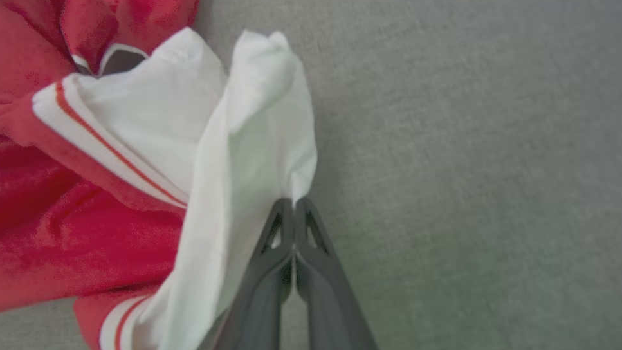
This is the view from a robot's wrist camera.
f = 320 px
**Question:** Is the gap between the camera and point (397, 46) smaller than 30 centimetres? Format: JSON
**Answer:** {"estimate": true}

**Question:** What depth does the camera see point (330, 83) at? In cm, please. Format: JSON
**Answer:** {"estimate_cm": 16}

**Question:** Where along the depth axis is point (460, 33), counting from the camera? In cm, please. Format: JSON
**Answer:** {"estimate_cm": 16}

